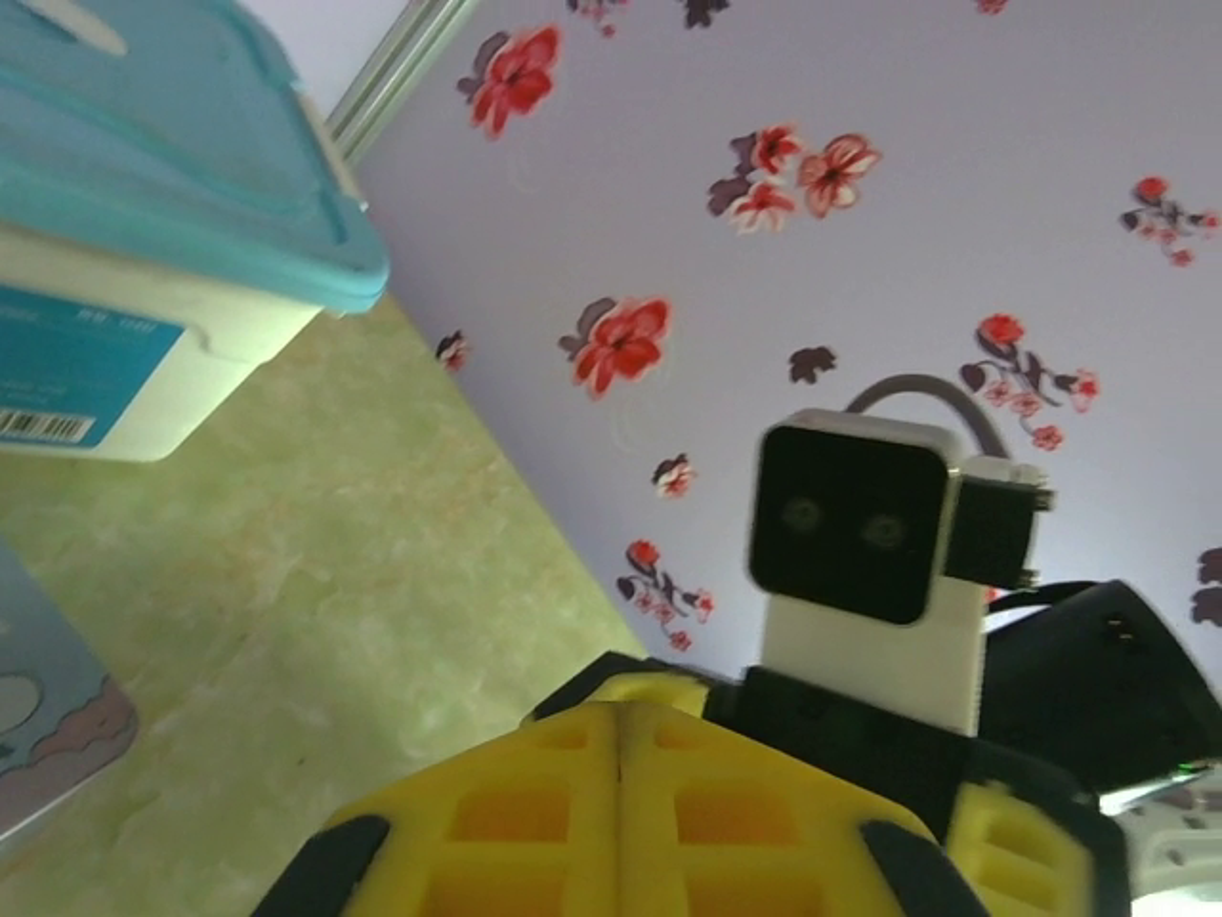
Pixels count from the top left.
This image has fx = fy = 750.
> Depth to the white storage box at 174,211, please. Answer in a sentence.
From the viewpoint of this photo, the white storage box at 174,211 is 27.7cm away.
